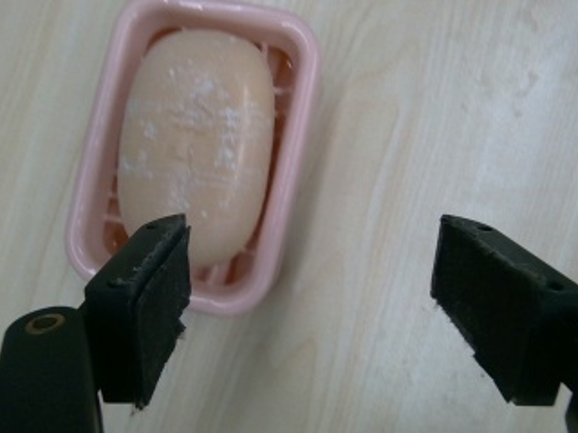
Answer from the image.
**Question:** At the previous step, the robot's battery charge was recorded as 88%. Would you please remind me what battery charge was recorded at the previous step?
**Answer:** The recorded battery charge was 88%.

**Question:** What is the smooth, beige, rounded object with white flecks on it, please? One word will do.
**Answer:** Soap

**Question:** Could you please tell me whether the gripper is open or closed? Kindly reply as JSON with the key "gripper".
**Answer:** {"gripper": "open"}

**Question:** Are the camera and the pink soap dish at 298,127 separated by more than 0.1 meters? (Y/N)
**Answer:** Y

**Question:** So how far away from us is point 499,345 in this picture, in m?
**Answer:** 0.076

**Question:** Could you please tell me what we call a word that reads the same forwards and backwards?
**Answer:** A palindrome

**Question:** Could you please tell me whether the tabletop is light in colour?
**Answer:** Yes, the tabletop is light in colour.

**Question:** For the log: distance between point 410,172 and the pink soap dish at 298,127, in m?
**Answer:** 0.060

